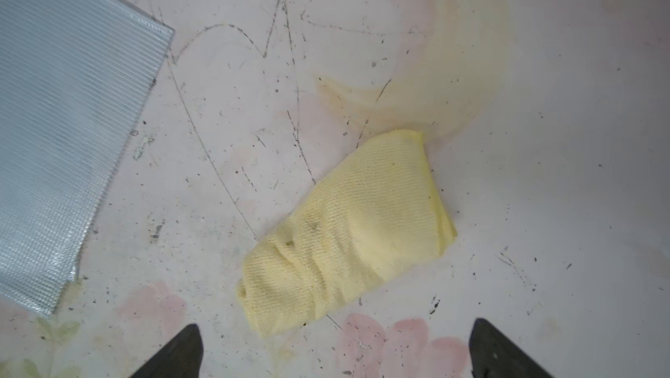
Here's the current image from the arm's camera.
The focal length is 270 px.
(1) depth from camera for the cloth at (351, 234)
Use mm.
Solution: Approximately 189 mm.
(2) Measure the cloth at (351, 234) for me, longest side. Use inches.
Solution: Approximately 5.8 in.
